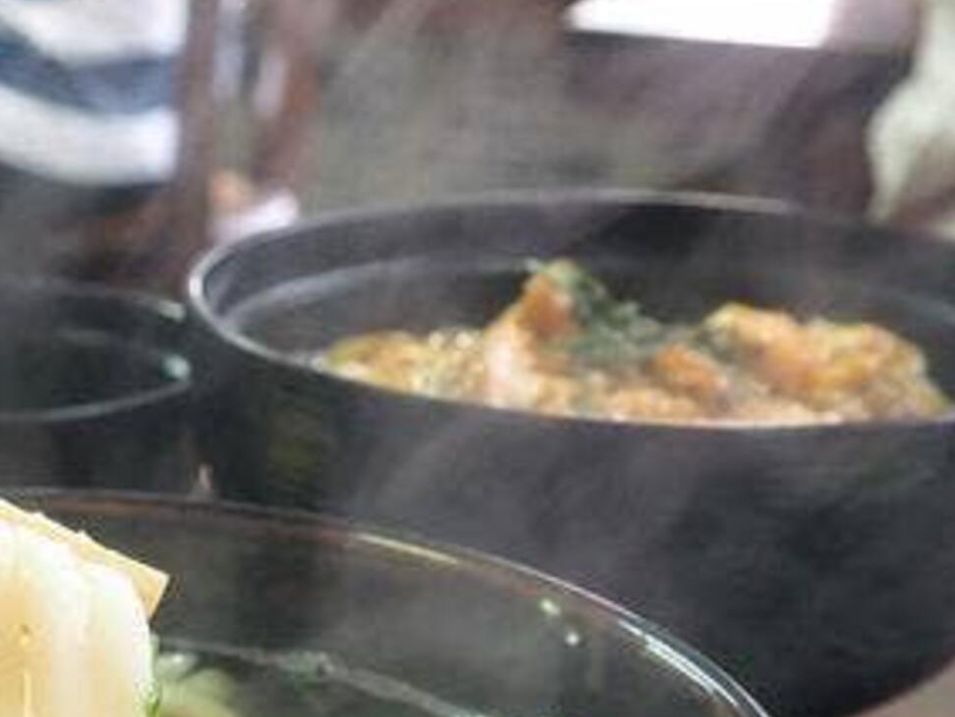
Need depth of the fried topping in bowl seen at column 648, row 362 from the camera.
Maybe 68.1 centimeters.
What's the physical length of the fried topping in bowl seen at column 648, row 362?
12.4 centimeters end to end.
